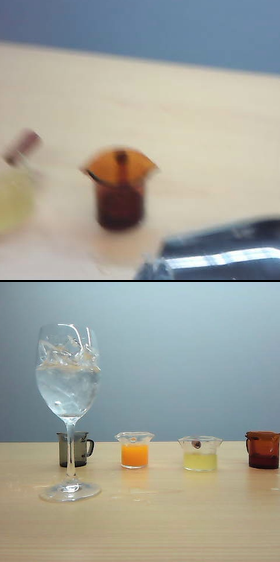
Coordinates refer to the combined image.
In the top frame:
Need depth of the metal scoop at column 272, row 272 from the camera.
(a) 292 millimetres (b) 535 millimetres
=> (a) 292 millimetres
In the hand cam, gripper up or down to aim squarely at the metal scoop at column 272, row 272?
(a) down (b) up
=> (a) down
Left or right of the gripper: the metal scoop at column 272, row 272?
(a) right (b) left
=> (a) right
